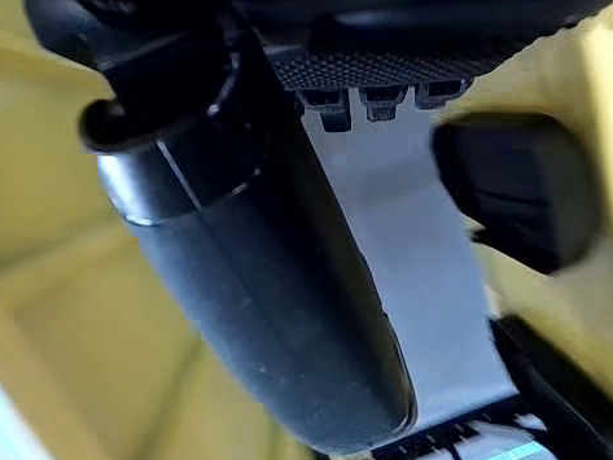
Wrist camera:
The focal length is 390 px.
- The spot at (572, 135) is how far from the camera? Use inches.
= 9.4
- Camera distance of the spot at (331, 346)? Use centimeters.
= 7.6
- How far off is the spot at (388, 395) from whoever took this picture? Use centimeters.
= 8.6
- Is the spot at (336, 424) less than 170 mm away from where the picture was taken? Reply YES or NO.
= YES
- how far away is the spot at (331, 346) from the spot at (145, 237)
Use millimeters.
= 39
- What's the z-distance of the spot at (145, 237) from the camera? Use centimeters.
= 6.3
